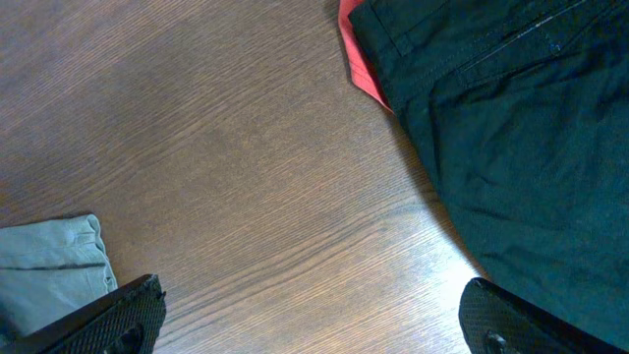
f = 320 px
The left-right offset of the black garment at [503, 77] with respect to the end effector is 16 cm right.
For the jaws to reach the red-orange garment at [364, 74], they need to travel 5 cm right, 3 cm up and 23 cm forward.
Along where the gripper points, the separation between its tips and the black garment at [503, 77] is 20 cm.
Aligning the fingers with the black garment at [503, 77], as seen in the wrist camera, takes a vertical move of 4 cm up.
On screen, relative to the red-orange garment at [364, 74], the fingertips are lower.
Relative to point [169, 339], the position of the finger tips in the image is higher.
